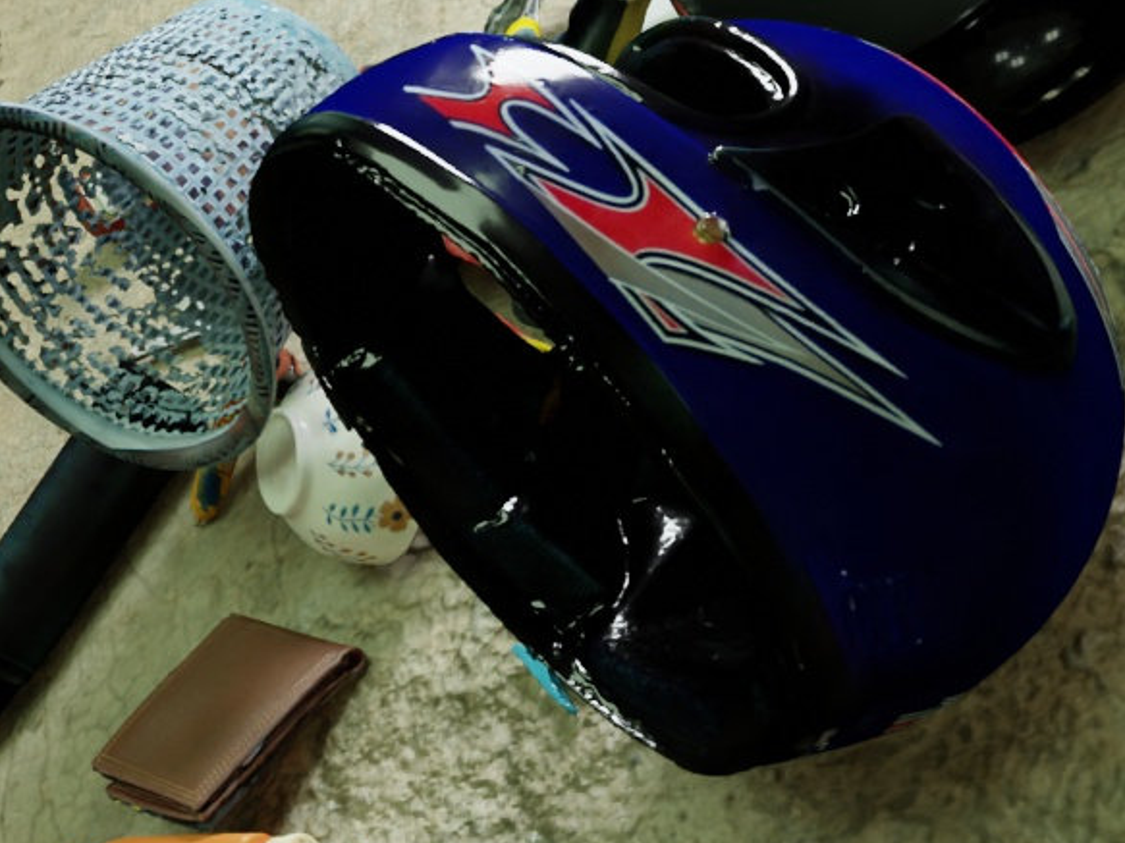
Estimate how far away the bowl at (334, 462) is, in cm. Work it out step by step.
Edge pixels: (281, 398), (399, 559)
Real size ≈ 10.5 cm
Apparent size = √((399 − 281)² + (559 − 398)²) = 200 px
Focal length ≈ 1770 px
Distance = focal length × real size ÷ apparent size = 1770 × 10.5 ÷ 200 = 92.9 cm
